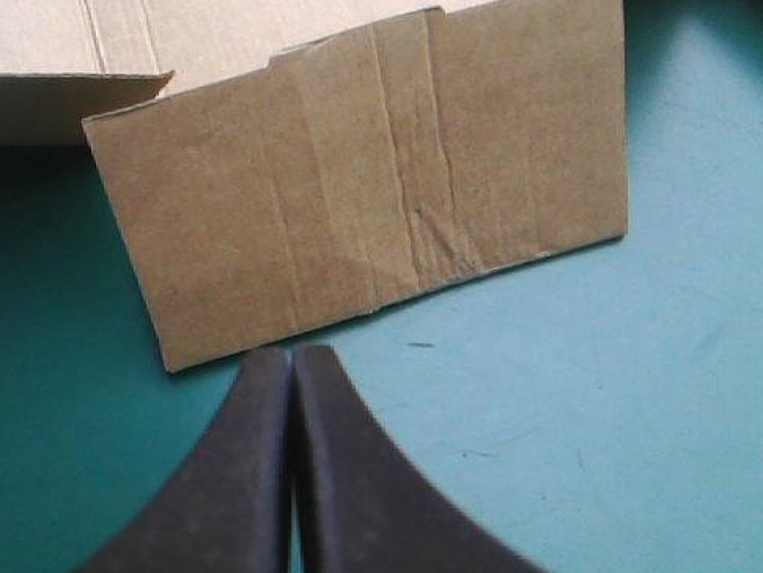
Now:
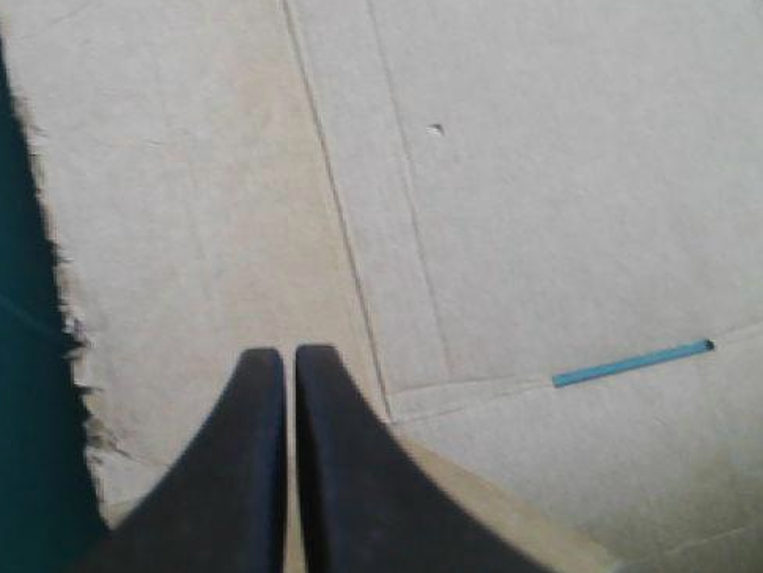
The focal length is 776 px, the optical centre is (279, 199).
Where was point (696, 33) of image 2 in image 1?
out of view
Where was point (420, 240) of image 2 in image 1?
[150, 27]
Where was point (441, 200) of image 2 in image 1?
[167, 3]
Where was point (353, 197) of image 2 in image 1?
[102, 9]
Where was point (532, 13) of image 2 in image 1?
out of view
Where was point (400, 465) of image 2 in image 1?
on the gripper
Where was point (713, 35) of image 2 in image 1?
out of view
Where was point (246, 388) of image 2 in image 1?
on the gripper
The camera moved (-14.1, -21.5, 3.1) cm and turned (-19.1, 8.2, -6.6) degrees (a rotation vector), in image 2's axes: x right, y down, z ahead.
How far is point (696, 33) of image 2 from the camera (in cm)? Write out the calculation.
Match in image 1: out of view, so can't triangulate
Depth ≈ 29.3 cm
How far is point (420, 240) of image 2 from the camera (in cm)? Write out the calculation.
Match in image 1: (150, 27)
Lens distortion: small
Corrected for the turn = (150, 27) rotated by (19.1, -8.2, 6.6) degrees = (44, -316)
Disparity in y = -316 − 240 = -556 px
Pixels from centre = -316 − 199 = -515 px
Depth = (focal length × move down − pixels from centre × move ahead) ÷ disparity = (776 × (-21.5) − (-515) × 3.1) ÷ (-556) = (-16684 − (-1596.5)) ÷ (-556) = -15087.5 ÷ (-556) = 27.1 cm
